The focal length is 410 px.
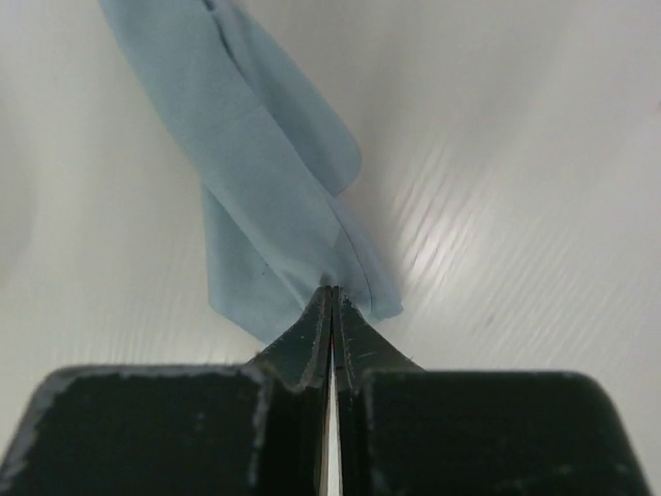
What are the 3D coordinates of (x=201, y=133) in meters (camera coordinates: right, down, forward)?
(-0.045, -0.037, 0.142)

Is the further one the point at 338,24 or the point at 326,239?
the point at 326,239

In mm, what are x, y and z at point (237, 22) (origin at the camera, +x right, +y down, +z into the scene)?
(-30, -70, 130)

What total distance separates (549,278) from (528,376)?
14.2 centimetres

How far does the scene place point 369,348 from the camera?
0.088 m

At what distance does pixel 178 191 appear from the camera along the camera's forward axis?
0.497 ft

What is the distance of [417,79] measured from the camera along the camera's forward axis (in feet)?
0.444

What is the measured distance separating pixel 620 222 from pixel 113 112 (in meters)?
0.188

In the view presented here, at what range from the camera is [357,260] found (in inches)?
6.08

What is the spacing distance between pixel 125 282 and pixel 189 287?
0.087 ft

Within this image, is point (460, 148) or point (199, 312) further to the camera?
point (199, 312)

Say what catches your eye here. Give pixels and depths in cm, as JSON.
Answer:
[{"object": "cloth", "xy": [271, 181], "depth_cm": 14.6}]

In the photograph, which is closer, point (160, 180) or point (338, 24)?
point (338, 24)

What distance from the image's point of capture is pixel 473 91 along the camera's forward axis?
0.136 metres

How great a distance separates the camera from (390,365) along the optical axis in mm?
79

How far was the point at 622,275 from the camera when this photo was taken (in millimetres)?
155

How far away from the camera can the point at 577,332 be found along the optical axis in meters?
0.164

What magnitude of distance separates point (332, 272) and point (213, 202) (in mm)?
52
